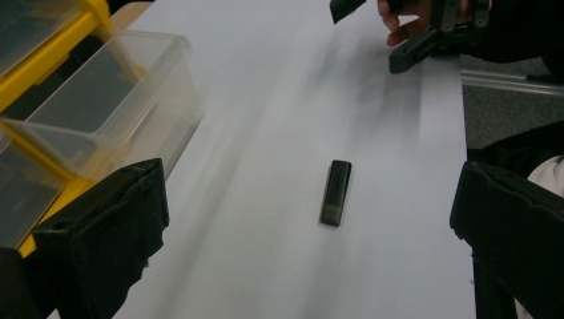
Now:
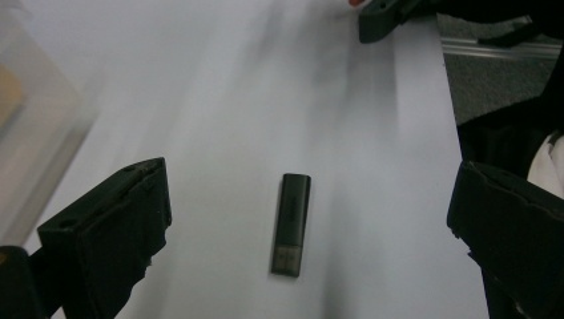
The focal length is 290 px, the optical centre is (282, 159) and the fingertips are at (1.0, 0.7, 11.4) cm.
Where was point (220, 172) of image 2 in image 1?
[287, 157]
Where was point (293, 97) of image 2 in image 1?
[340, 110]
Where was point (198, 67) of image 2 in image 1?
[273, 85]
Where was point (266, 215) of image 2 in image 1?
[318, 187]
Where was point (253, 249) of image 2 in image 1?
[308, 206]
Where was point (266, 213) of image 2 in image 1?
[319, 185]
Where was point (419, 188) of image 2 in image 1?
[431, 178]
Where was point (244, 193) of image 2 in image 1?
[303, 171]
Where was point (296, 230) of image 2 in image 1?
[339, 196]
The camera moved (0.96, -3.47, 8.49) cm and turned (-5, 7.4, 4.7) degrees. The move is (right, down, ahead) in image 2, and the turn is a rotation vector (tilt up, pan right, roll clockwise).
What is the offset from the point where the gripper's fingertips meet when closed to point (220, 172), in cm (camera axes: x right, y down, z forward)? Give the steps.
In image 1: (287, 157)
Lens distortion: small
With the camera's turn undone = (287, 157) rotated by (5, -7.4, -4.7) degrees = (248, 133)
Shift in y = 133 − 172 = -39 px
Pixels from centre = 133 − 159 = -26 px
Depth = (focal length × move down − pixels from centre × move ahead) / shift = (290 × (-3.47) − (-26) × 8.49) / (-39) = (-1006.3 − (-220.74)) / (-39) = -785.56 / (-39) = 20.1 cm
Right of the camera = (x − centre x) × depth / focal length = (220 − 282) × 20.1 / 290 = -4.3 cm
Down from the camera = (y − centre y) × depth / focal length = (172 − 159) × 20.1 / 290 = 0.9 cm
Offset = (right, down, depth) − fingertips = (-4.3, 0.9, 20.1) − (1.0, 0.7, 11.4) = (-5.3, 0.2, 8.7) cm
If I closed now, would that point be between the fingertips? no
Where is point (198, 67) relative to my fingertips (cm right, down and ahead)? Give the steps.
In image 1: (273, 85)
Lens distortion: small
With the camera's turn undone = (273, 85) rotated by (5, -7.4, -4.7) degrees = (227, 59)
Shift in x = 227 − 198 = 29 px
Pixels from centre = 227 − 282 = -55 px
Depth = (focal length × move right − pixels from centre × move ahead) / shift = (290 × 0.96 − (-55) × 8.49) / 29 = (278.4 − (-466.95)) / 29 = 745.35 / 29 = 25.7 cm
Right of the camera ≈ -7.4 cm
Down from the camera ≈ -8.3 cm
Offset = (right, down, depth) − fingertips = (-7.4, -8.3, 25.7) − (1.0, 0.7, 11.4) = (-8.4, -9.0, 14.3) cm
If I closed now, would that point be between the fingertips? no
